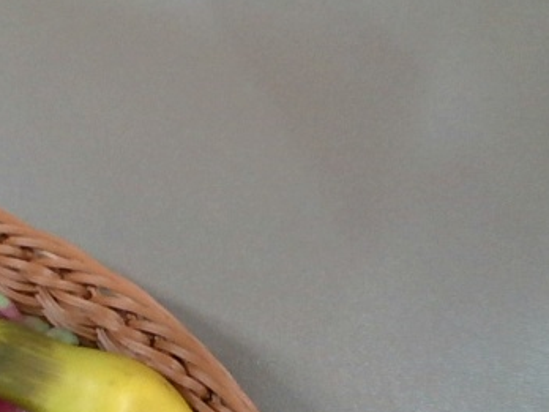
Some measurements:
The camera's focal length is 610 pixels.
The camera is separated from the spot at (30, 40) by 28.5 centimeters.
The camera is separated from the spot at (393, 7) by 29.2 centimeters.
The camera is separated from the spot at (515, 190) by 26.6 centimeters.
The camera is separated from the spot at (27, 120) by 27.2 centimeters.
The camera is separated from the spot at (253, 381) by 24.0 centimeters.
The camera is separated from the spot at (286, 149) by 27.0 centimeters.
